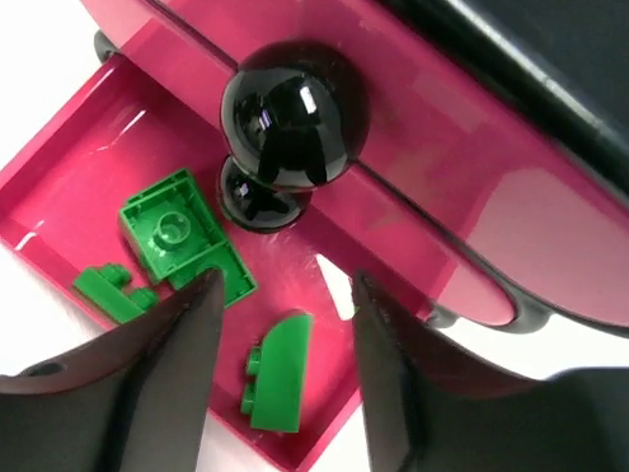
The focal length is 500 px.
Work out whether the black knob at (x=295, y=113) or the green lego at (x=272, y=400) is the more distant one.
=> The green lego is further.
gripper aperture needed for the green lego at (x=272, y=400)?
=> Approximately 2.3 centimetres.
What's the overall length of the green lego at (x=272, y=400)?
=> Probably 4.3 centimetres.
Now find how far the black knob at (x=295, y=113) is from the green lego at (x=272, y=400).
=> I'd say 14.1 centimetres.
